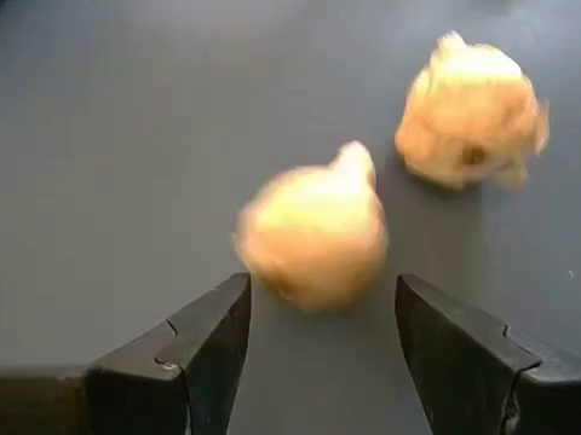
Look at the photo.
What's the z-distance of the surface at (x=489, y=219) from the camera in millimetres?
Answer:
140 mm
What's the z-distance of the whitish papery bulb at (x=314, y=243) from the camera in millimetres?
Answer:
101 mm
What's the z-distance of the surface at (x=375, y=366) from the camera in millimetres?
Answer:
118 mm
